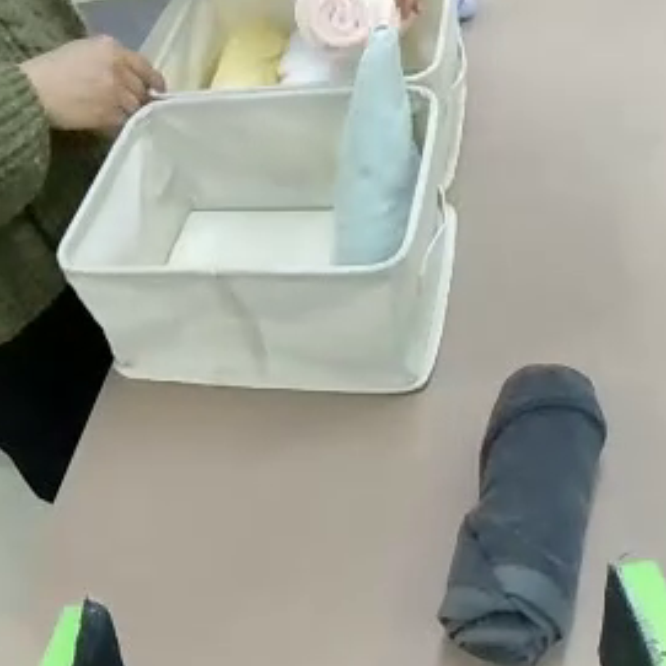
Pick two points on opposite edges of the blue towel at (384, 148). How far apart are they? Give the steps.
Physical size ≈ 6.0 cm
Endpoints: (341, 142), (417, 154)
Size in the image = sqrt((417 - 341)^2 + (154 - 142)^2) = 77 px
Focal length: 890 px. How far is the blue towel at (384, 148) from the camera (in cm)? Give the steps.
Depth = focal length * physical size / size in the image = 890 * 6.0 / 77 = 69.4 cm
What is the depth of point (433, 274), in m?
0.717
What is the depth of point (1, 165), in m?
0.625
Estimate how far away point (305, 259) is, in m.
0.810
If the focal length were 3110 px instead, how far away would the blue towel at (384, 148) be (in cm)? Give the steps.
Depth = focal length * physical size / size in the image = 3110 * 6.0 / 77 = 242.3 cm
